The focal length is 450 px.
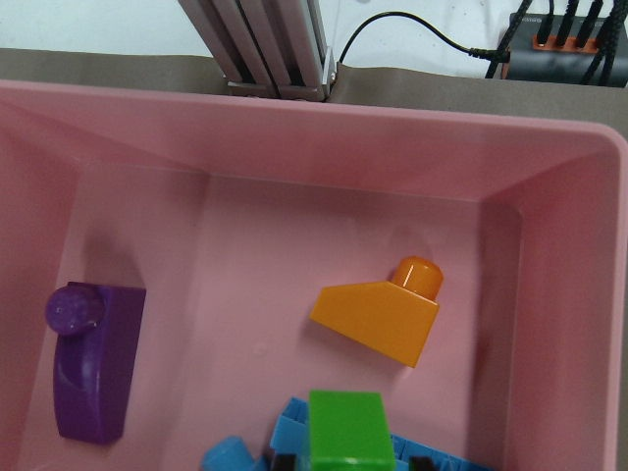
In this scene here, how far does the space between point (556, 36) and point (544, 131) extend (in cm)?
24.1

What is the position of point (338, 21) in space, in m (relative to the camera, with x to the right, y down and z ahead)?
(0.022, -0.206, 0.438)

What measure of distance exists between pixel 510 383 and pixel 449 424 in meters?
0.043

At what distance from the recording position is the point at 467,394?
26.5cm

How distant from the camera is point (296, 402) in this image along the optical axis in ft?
0.891

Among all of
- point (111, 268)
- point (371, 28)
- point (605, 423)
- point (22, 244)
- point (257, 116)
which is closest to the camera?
point (605, 423)

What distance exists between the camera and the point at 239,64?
274 millimetres

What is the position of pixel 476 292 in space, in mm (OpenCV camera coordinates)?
(98, 36, 275)

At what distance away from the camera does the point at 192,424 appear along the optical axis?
0.930 feet

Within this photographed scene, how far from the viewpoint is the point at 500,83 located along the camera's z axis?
296 millimetres

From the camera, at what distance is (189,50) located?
456 millimetres

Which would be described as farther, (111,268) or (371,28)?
(371,28)

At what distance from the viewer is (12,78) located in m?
0.351

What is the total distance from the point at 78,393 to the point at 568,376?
257mm

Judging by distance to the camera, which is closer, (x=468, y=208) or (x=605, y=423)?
(x=605, y=423)

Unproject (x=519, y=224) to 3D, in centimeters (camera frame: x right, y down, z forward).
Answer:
(12.5, -0.6, 27.7)

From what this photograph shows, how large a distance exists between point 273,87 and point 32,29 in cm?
36.3

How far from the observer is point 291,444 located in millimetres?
242

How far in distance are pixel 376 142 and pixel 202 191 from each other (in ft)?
0.449

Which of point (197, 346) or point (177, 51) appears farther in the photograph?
point (177, 51)

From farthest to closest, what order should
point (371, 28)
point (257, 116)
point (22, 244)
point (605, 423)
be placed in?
point (371, 28) > point (22, 244) > point (257, 116) > point (605, 423)

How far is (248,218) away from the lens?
0.988 feet

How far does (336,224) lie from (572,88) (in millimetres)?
174
